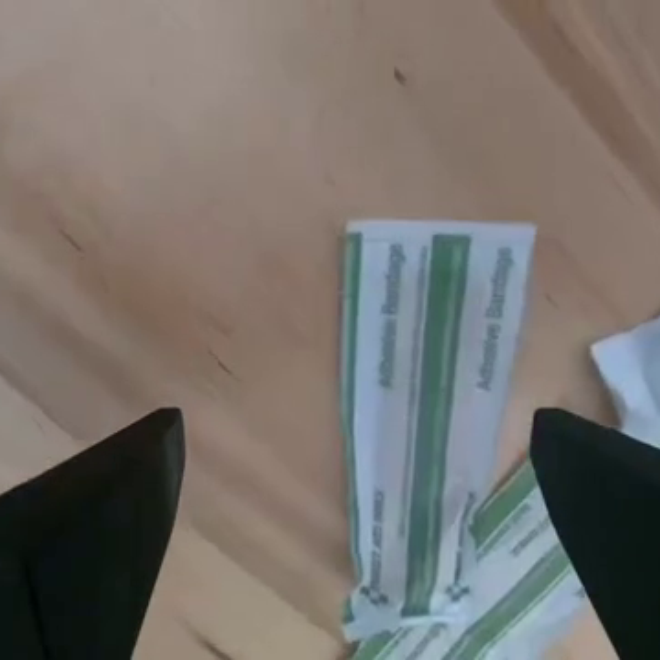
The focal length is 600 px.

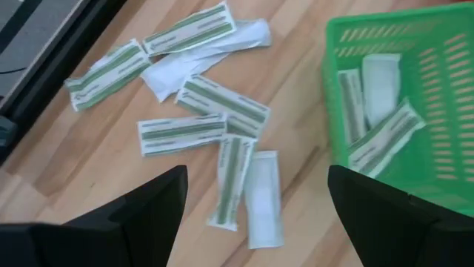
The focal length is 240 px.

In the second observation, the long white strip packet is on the left.
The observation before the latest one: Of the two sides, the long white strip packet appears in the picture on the right.
